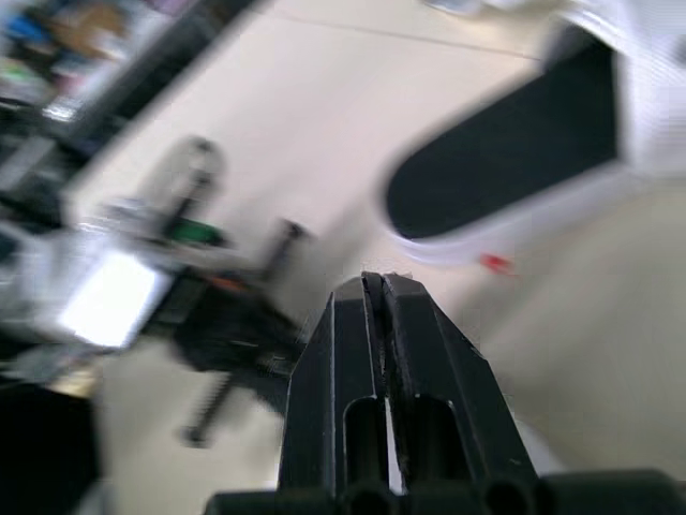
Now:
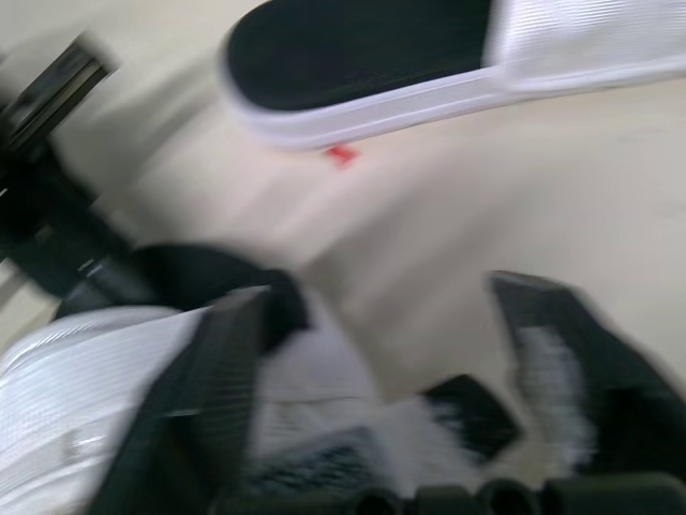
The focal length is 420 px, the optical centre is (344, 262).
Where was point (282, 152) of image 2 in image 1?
[442, 267]
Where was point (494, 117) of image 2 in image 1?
[642, 200]
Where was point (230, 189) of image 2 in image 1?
hidden
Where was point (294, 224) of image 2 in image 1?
hidden
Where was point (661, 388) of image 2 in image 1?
on the gripper
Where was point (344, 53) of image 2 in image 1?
[482, 176]
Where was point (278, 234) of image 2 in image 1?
hidden
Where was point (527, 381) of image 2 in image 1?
on the gripper
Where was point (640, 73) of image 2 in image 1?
out of view
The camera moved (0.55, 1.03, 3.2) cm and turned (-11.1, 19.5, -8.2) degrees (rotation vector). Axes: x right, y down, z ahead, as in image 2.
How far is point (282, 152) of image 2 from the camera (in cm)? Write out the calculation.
Match in image 1: (442, 267)
Lens distortion: small
Corrected for the turn = (442, 267) rotated by (11.1, -19.5, 8.2) degrees = (302, 189)
Parallax in y = 189 − 152 = 37 px
Pixels from centre = 189 − 262 = -73 px
Depth = (focal length × move down − pixels from centre × move ahead) ÷ parallax = (420 × 1.03 − (-73) × 3.2) ÷ 37 = (432.6 − (-233.6)) ÷ 37 = 666.2 ÷ 37 = 18.0 cm
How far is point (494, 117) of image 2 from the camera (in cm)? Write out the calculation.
Match in image 1: (642, 200)
Lens distortion: small
Corrected for the turn = (642, 200) rotated by (11.1, -19.5, 8.2) degrees = (480, 159)
Parallax in y = 159 − 117 = 42 px
Pixels from centre = 159 − 262 = -103 px
Depth = (focal length × move down − pixels from centre × move ahead) ÷ parallax = (420 × 1.03 − (-103) × 3.2) ÷ 42 = (432.6 − (-329.6)) ÷ 42 = 762.2 ÷ 42 = 18.1 cm
